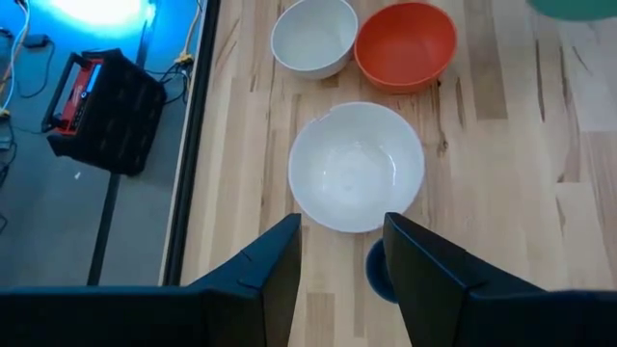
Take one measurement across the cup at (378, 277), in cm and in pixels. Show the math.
Actual size ≈ 6.1 cm
Edges: (371, 247), (384, 299)
Apparent size = sqrt((384 - 371)^2 + (299 - 247)^2) = 54 px
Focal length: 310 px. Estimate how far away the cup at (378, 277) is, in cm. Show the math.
Depth = focal length * actual size / apparent size = 310 * 6.1 / 54 = 35.0 cm
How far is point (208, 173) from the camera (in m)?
0.580
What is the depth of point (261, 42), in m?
0.640
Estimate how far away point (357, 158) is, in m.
0.484
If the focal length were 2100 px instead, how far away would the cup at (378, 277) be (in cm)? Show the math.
Depth = focal length * actual size / apparent size = 2100 * 6.1 / 54 = 237.2 cm
